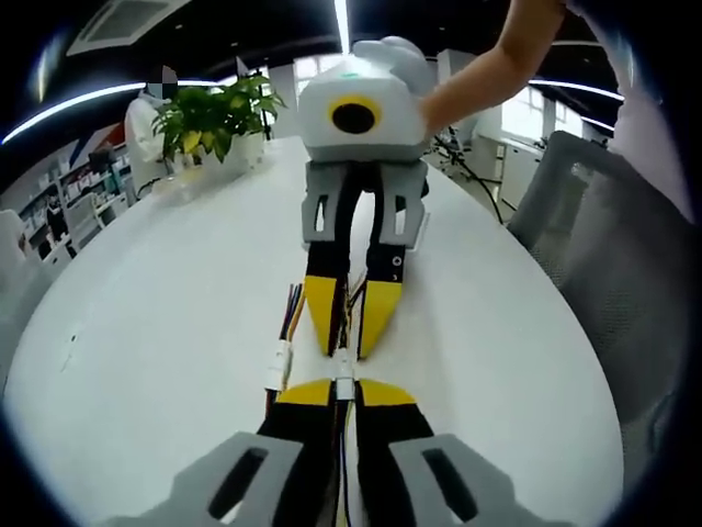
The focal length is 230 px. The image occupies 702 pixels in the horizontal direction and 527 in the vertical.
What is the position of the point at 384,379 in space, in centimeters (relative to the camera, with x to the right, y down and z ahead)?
(2.0, 6.3, 12.3)

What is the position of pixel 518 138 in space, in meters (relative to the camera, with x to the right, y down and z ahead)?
(3.406, -2.655, 3.146)

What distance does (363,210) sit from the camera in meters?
0.304

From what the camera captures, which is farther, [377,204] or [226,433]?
[377,204]

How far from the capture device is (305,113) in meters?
0.106

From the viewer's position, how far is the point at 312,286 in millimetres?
134

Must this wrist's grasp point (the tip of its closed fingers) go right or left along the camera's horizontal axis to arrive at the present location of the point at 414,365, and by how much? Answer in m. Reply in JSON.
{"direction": "right", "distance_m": 0.042}

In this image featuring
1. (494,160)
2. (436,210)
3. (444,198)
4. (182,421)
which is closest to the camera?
(182,421)

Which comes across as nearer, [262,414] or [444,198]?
[262,414]

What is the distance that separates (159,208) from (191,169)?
16.4 cm

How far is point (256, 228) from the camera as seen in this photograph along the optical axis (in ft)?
0.933

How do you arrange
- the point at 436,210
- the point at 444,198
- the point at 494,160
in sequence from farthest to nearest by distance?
the point at 494,160 > the point at 444,198 > the point at 436,210

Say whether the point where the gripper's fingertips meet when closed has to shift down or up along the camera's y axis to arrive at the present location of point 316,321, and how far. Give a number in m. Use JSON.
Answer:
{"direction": "up", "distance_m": 0.021}

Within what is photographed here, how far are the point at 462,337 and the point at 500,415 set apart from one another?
0.062 metres

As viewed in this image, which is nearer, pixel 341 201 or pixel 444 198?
pixel 341 201

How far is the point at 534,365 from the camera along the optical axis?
11.0cm

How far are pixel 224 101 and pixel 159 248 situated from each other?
39.7 centimetres

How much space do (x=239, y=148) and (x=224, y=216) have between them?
0.292m

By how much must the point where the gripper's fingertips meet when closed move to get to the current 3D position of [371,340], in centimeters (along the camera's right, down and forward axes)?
(1.5, -1.0, 0.3)

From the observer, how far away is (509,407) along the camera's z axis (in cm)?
9.3

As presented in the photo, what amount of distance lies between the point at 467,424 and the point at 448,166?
394.4 centimetres

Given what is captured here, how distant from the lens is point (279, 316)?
165mm

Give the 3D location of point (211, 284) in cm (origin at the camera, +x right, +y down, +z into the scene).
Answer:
(-13.7, 1.4, 19.9)

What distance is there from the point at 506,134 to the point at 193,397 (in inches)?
206.50

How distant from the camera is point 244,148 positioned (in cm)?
50.1

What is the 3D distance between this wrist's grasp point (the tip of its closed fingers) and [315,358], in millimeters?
23

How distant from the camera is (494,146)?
2724mm
